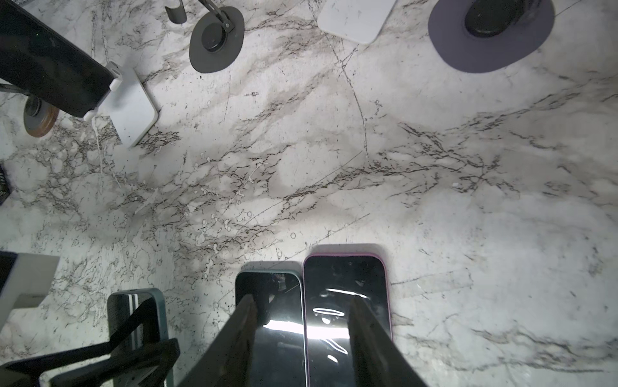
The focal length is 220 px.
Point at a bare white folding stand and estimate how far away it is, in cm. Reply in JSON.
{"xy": [352, 19], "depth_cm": 21.2}
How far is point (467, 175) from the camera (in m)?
0.172
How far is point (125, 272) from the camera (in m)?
0.277
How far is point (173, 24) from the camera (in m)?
0.303
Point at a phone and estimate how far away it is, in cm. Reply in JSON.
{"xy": [275, 288], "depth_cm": 20.3}
